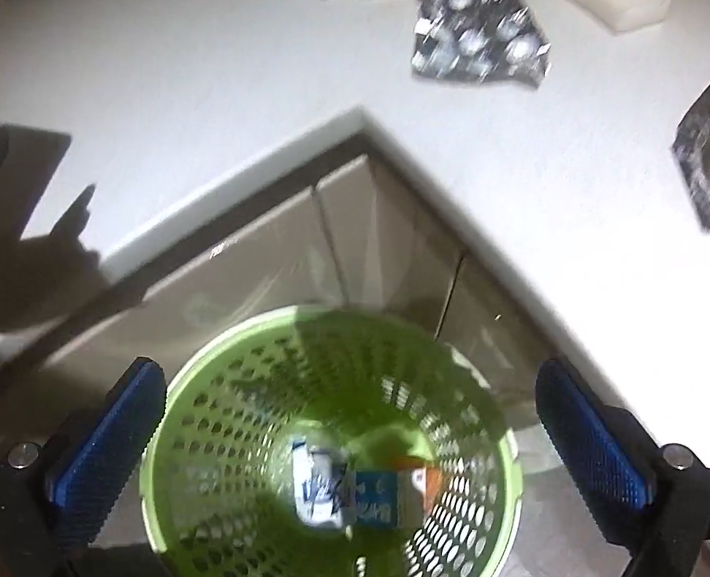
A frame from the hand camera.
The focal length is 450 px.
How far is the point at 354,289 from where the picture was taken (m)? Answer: ~0.409 meters
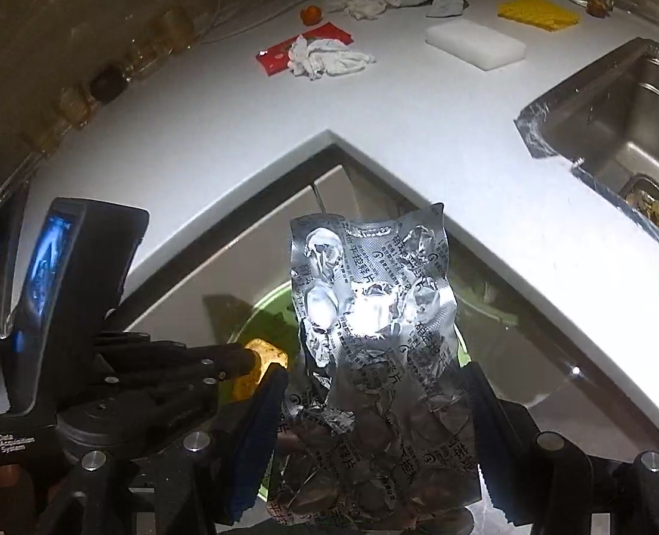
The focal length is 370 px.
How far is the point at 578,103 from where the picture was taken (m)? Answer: ~0.272 meters
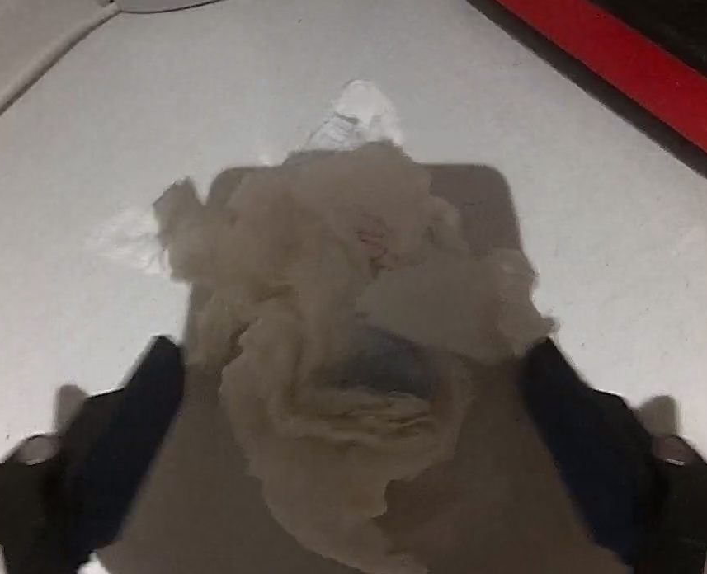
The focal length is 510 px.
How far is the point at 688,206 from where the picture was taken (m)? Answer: ~0.138 meters
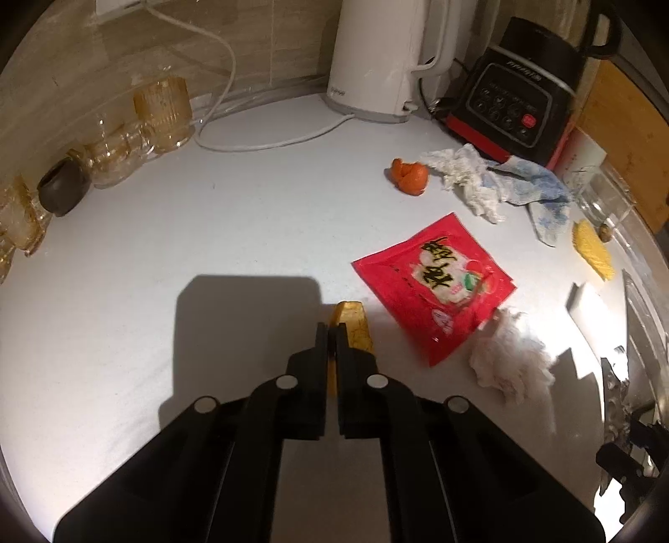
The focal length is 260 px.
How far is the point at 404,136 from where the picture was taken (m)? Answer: ~0.320 meters
